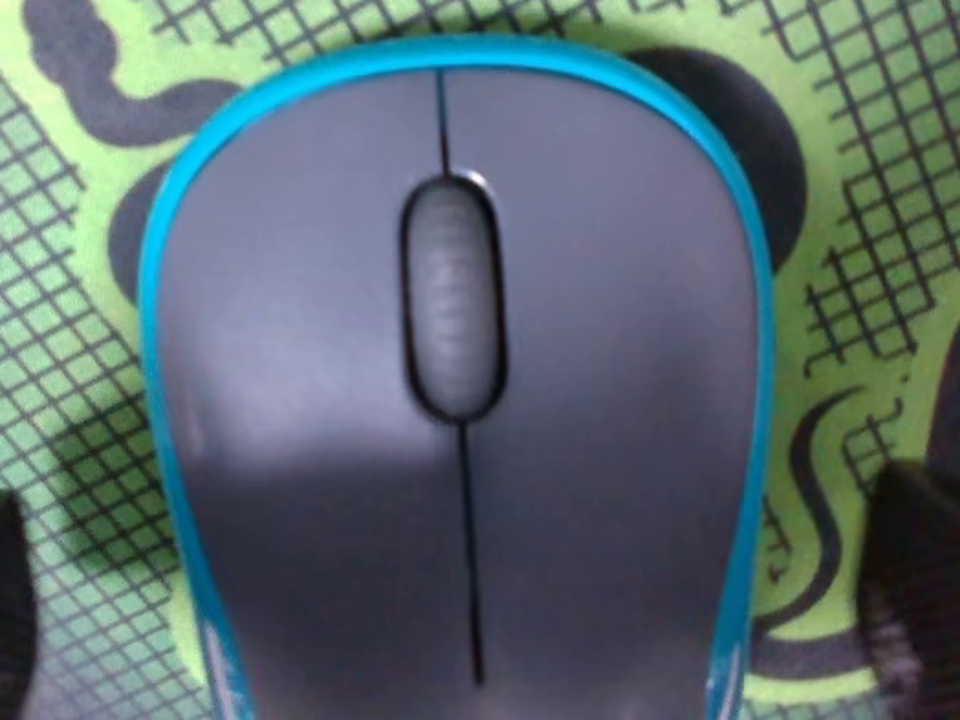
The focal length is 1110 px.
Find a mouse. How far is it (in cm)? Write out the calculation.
Location: (458, 336)
Endpoints: (145, 377), (770, 377)
Size in the image = 770 - 145 = 625 px
Physical size ~ 5.8 cm
Depth = focal length * physical size / size in the image = 1110 * 5.8 / 625 = 10.3 cm
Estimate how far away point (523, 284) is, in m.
0.099
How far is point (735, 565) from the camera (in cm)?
10.5
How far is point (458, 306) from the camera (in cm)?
9.7
